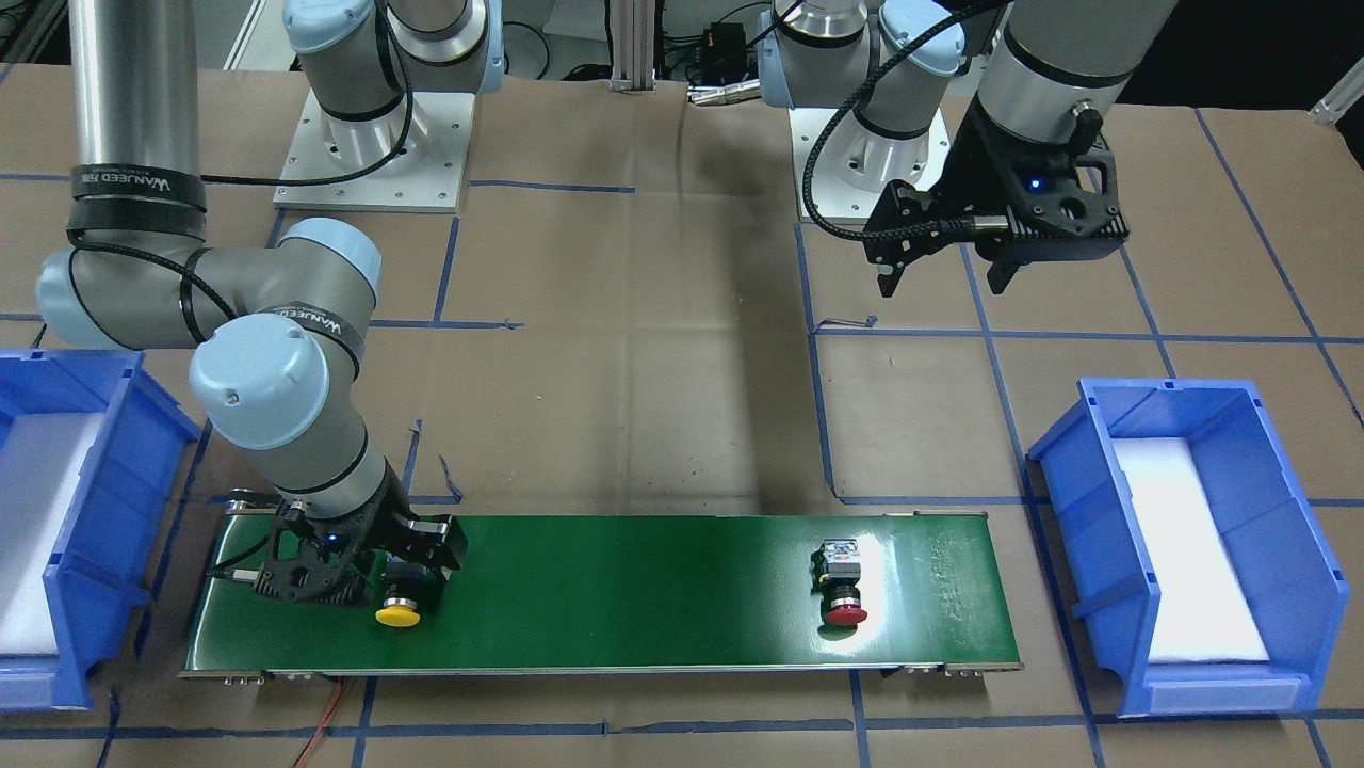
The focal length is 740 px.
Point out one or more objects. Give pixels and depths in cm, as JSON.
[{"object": "aluminium frame post", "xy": [633, 22], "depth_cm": 108.9}]
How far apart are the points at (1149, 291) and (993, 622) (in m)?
0.591
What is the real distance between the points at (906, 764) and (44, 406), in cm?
100.1
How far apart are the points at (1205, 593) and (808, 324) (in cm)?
53.5
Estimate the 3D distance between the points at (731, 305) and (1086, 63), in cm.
62.9
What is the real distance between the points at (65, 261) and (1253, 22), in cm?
262.1
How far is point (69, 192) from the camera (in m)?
1.044
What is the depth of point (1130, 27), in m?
0.374
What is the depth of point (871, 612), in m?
0.731
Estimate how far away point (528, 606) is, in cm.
72.3
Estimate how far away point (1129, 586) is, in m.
0.725
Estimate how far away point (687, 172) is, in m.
1.119
